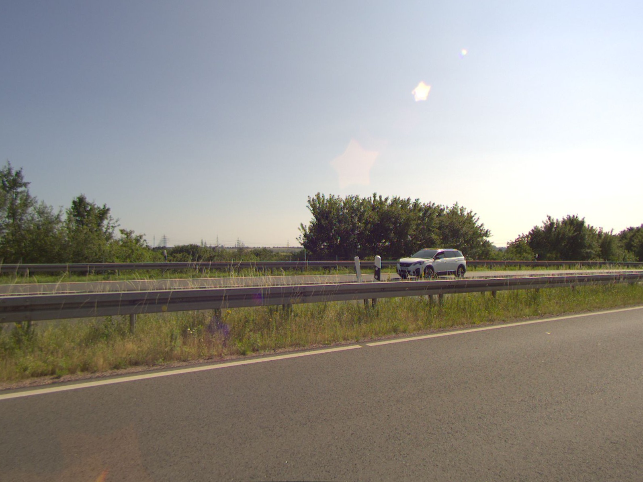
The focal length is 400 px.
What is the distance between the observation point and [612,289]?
12.6 m

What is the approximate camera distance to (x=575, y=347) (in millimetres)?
6168

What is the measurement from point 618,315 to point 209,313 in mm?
8898

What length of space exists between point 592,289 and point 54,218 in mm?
22980

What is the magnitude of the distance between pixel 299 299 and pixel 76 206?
19795mm

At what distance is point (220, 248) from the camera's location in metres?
25.7

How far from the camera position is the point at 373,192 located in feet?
106

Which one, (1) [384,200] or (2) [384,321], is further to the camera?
(1) [384,200]

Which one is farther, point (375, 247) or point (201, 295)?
point (375, 247)

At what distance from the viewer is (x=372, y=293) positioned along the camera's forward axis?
25.8 feet

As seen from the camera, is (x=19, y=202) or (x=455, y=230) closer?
(x=19, y=202)

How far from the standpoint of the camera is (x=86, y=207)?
2148cm

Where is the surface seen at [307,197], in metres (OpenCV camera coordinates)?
(-1.12, -3.28, 30.92)

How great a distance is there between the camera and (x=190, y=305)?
5.81m

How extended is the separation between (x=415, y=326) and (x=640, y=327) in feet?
13.9

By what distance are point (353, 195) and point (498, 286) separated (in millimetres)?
20334

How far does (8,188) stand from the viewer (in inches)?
730

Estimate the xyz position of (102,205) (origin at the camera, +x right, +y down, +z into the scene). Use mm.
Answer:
(-12779, -1993, 22396)

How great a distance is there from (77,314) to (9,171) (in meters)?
18.4

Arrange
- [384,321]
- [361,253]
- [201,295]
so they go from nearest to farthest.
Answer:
[201,295] < [384,321] < [361,253]

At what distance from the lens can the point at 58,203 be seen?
2006cm

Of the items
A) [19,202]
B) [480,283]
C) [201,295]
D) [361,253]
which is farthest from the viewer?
[361,253]

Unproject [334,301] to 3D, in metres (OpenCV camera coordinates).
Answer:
(0.26, 1.21, 8.31)
